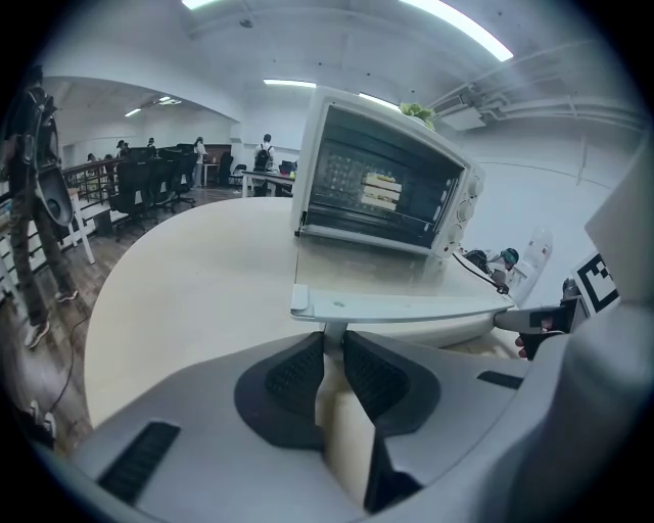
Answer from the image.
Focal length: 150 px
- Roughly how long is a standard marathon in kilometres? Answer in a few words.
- About 42 kilometres
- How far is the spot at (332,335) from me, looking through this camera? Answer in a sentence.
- Seen from the camera, the spot at (332,335) lies at a depth of 0.104m.
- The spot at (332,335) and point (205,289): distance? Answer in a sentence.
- Taking depth into account, the spot at (332,335) and point (205,289) are 0.157m apart.
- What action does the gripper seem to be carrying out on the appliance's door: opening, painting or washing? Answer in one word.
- Opening
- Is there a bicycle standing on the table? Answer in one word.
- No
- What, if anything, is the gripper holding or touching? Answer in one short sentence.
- The gripper seems to be touching the edge of the toaster oven's open door.
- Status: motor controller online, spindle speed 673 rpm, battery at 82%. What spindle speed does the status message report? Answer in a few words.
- 673 rpm
